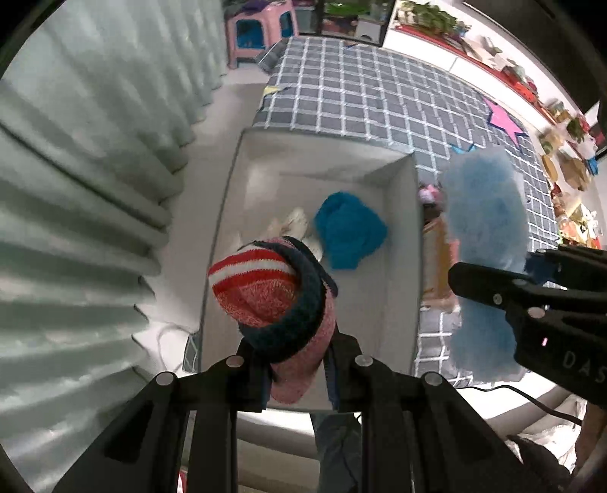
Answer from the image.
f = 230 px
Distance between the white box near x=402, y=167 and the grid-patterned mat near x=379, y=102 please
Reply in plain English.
They're about 8.7 inches apart.
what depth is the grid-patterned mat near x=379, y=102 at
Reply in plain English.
About 14.4 inches.
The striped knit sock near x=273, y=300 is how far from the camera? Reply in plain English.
3.2 inches or so.
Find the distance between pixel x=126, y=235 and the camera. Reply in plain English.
Roughly 25.2 inches from the viewpoint.
